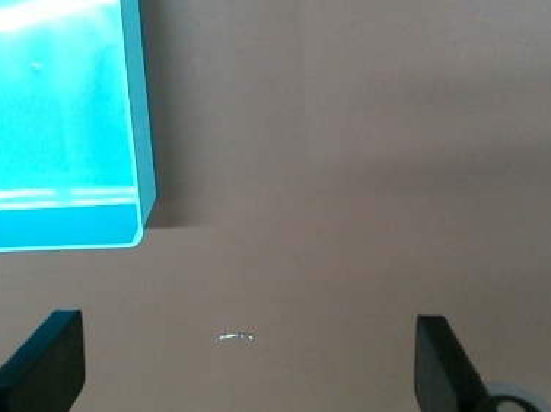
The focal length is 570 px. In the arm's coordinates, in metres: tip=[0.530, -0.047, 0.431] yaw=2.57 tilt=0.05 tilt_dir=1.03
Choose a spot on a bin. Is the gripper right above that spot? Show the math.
Bin: pixel (129, 54)
Going straight down, the gripper lands at: (275, 136)
Offset right in the image ≈ -0.131 m
Offset up in the image ≈ 0.088 m
Image right, in the arm's axes = (cos(yaw), sin(yaw)) = (cos(2.57), sin(2.57)) = (-0.841, 0.541)
Image up, in the arm's axes = (-sin(yaw), cos(yaw)) = (-0.541, -0.841)
Move = offset right × image right + offset up × image up = -0.131 × (-0.841, 0.541) + 0.088 × (-0.541, -0.841) = (0.063, -0.145) m
Goal = tip + move = (0.530, -0.047) + (0.063, -0.145) = (0.593, -0.192) m
Distance to move = √(0.063² + (-0.145)²) = 0.158 m
Lined up (within 0.02 m)? 0.158 ≥ 0.02, so no
